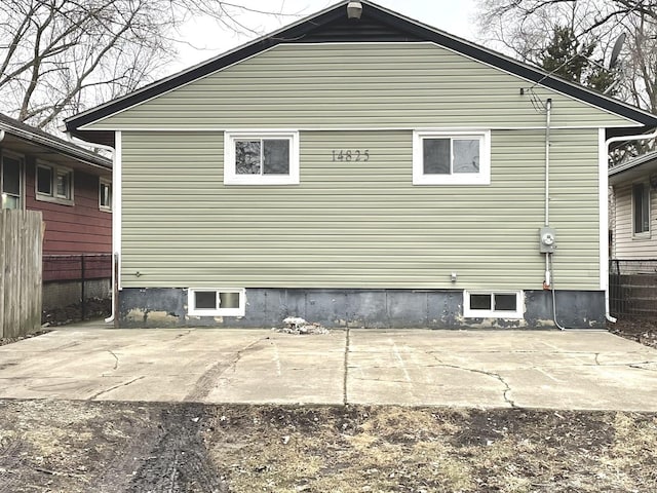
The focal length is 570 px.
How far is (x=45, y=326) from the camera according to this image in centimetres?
1005

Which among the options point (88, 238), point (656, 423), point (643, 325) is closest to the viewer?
point (656, 423)

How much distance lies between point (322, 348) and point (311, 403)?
2.74m

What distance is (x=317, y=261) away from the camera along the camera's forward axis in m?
9.53

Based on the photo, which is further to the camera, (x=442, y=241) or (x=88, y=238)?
(x=88, y=238)

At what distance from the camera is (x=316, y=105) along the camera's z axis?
377 inches

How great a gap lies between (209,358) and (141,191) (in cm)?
394

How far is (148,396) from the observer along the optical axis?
515cm

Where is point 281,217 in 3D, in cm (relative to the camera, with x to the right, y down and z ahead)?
(-78, -49, 955)

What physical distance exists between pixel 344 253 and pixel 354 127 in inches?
81.9

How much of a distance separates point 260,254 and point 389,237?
7.10ft

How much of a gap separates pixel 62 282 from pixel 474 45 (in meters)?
9.84

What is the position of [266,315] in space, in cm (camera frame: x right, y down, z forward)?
(-103, 115, 956)

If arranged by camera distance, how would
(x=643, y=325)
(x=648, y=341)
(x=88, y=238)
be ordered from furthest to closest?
1. (x=88, y=238)
2. (x=643, y=325)
3. (x=648, y=341)

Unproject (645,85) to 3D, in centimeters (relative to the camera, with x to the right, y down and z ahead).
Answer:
(1384, -702, 2511)

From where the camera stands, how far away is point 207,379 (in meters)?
5.85

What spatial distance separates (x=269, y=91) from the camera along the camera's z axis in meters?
9.63

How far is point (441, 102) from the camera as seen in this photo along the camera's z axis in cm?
950

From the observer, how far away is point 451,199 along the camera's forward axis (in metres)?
9.43

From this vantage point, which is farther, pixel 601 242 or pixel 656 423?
pixel 601 242

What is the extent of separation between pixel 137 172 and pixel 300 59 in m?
3.33

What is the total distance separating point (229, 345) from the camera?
7.88 metres
